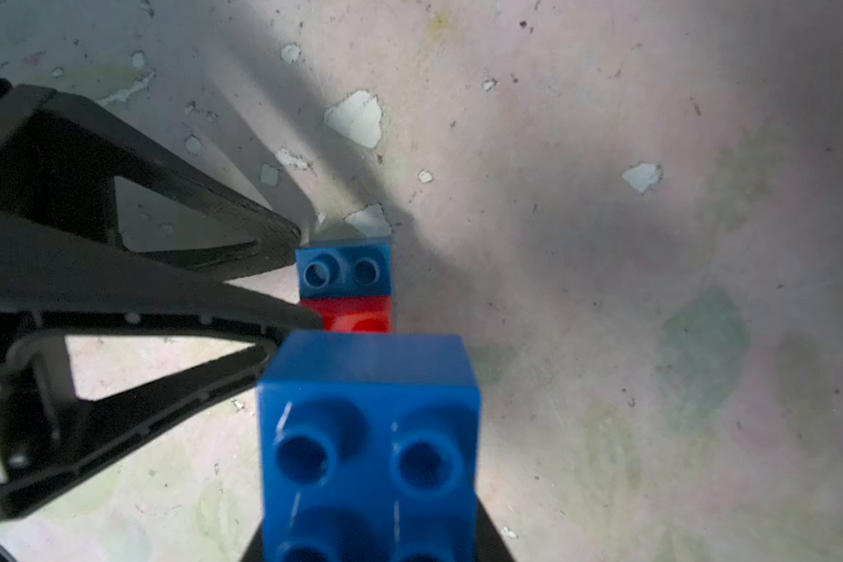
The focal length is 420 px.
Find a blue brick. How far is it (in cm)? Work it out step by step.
Position in the image: (343, 269)
Endpoints: (297, 271), (390, 267)
Size in the image = sqrt((390 - 297)^2 + (271 - 267)^2) = 93 px
Physical size: about 3.1 cm
Depth = focal length * physical size / size in the image = 420 * 3.1 / 93 = 14.0 cm
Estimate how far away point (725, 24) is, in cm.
13.9
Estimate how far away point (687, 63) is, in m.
0.142
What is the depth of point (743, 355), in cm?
15.4
